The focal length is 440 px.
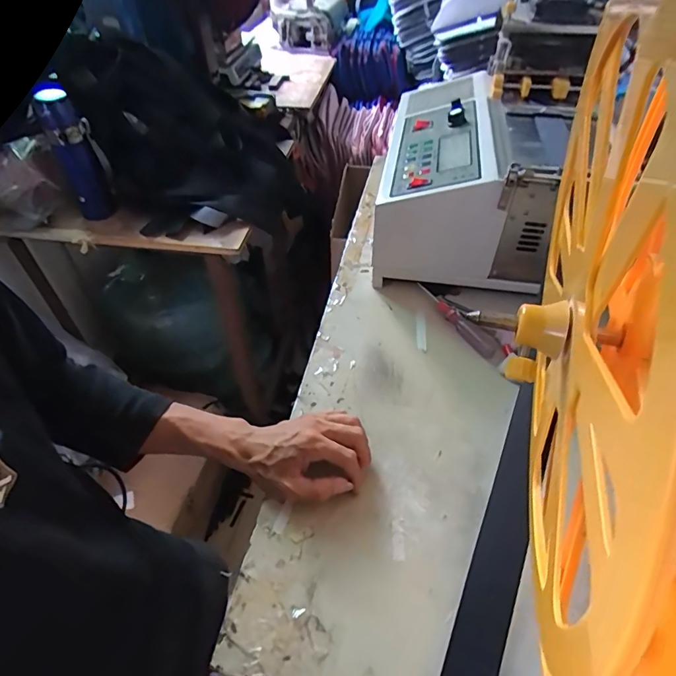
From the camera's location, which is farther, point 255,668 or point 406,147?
point 406,147

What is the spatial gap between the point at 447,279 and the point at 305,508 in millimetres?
356

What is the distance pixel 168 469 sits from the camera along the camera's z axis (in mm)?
1046

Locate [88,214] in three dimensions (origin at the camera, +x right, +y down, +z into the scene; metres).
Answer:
(-0.536, -0.265, 0.952)

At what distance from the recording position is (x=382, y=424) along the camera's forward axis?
48.3cm

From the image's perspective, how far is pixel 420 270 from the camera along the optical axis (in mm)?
606

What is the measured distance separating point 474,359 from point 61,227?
842 millimetres

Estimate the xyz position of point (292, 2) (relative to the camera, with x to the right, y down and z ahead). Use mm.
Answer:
(-200, -1484, 1961)

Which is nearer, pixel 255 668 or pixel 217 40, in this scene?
pixel 255 668

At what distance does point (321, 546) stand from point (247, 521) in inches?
40.92

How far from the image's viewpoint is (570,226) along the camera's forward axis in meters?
0.32

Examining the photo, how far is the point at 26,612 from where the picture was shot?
10.14 inches

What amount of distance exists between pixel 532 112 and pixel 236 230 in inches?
22.53

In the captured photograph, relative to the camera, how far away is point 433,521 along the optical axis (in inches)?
16.22

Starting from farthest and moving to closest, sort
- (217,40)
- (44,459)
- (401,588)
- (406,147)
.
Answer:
(217,40), (406,147), (401,588), (44,459)

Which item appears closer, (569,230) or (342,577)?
(569,230)

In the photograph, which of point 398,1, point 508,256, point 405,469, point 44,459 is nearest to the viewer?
point 44,459

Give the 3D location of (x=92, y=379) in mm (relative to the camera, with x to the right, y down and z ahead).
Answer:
(-237, 40, 428)

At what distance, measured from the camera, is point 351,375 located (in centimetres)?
53.1

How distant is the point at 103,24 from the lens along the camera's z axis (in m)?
1.02

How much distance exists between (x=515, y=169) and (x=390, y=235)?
0.527 feet

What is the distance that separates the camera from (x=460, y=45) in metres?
1.32

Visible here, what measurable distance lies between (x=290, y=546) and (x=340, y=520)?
51 mm
